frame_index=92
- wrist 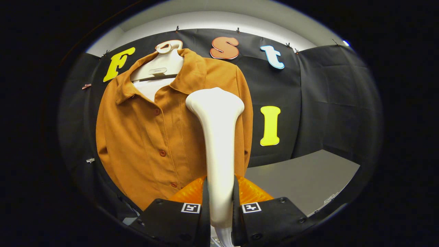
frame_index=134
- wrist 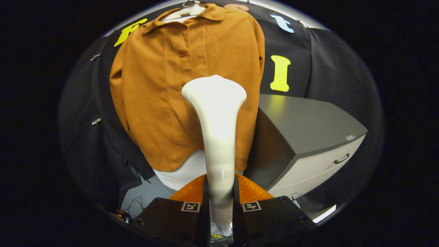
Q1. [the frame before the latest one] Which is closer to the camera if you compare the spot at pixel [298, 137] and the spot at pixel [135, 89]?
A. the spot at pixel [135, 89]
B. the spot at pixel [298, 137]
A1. A.

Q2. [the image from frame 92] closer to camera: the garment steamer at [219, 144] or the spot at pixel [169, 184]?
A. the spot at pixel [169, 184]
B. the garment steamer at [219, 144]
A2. B.

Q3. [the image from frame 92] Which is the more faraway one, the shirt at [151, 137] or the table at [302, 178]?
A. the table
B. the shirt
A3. A.

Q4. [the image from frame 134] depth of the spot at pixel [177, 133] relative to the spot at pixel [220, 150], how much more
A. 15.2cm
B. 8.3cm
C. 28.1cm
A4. A.

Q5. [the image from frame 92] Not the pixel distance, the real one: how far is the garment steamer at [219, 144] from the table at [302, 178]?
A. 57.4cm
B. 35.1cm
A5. B.

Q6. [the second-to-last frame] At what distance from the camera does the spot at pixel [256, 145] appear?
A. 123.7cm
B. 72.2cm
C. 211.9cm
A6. B.

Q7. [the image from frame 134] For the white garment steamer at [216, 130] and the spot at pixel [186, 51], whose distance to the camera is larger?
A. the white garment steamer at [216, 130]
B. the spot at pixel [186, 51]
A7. B.

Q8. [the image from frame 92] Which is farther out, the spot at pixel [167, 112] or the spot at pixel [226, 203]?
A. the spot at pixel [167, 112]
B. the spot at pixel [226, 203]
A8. A.

